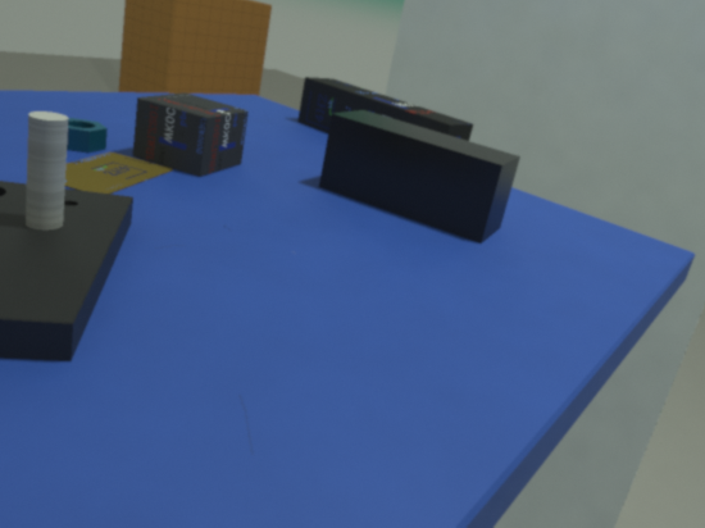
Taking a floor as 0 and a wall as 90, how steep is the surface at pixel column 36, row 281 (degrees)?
0
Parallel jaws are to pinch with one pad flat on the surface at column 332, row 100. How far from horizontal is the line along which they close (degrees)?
0
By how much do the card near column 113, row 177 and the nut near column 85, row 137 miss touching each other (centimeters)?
0.7
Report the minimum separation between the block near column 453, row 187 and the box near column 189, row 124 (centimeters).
7.1
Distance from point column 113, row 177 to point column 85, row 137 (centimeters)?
6.0
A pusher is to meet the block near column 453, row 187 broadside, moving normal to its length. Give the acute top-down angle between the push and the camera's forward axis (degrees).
29
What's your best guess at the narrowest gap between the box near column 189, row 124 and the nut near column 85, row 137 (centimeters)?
2.2
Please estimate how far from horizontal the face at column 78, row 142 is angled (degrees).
90
